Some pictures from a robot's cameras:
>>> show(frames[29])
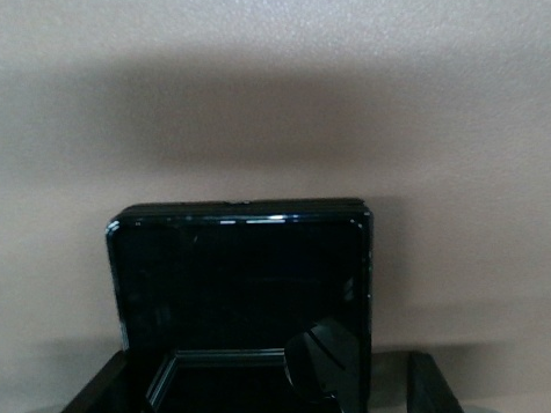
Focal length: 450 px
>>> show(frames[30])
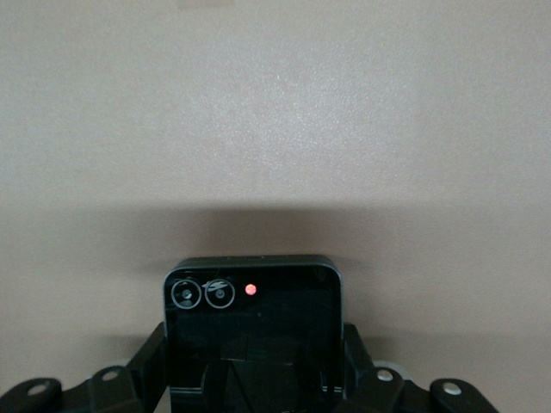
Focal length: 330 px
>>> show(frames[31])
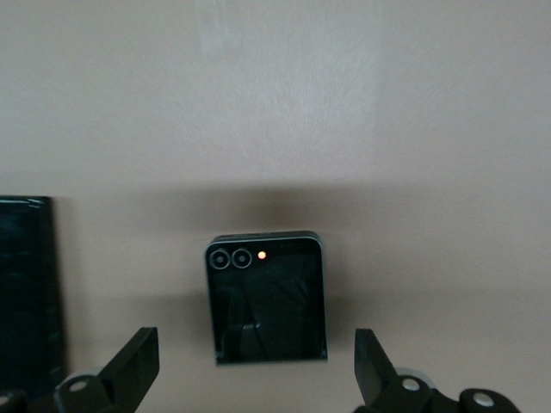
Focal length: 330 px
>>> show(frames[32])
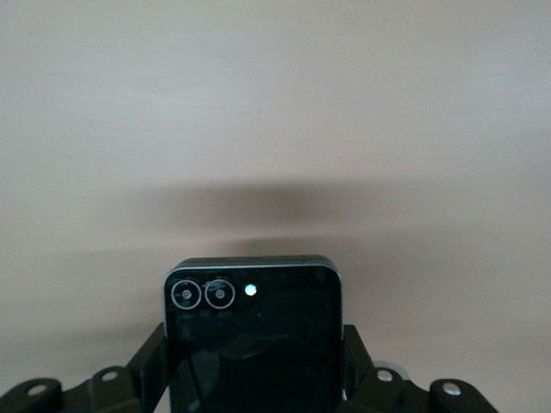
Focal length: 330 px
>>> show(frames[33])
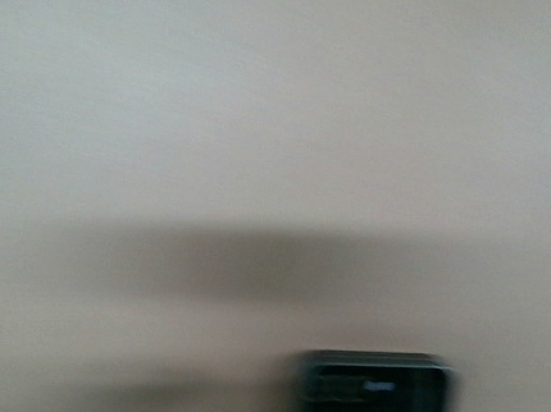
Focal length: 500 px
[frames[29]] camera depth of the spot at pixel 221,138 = 0.116 m
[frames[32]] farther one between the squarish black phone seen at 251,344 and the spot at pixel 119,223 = the spot at pixel 119,223
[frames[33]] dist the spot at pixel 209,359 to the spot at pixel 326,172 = 0.097 m
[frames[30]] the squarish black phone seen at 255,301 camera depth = 0.133 m
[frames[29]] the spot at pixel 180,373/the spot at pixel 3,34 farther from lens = the spot at pixel 180,373
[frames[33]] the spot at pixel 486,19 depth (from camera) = 0.213 m
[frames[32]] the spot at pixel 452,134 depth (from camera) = 0.233 m
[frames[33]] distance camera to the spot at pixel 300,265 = 0.217 m
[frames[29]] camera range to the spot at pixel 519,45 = 0.104 m
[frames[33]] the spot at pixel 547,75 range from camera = 0.219 m
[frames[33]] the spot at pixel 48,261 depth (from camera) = 0.204 m
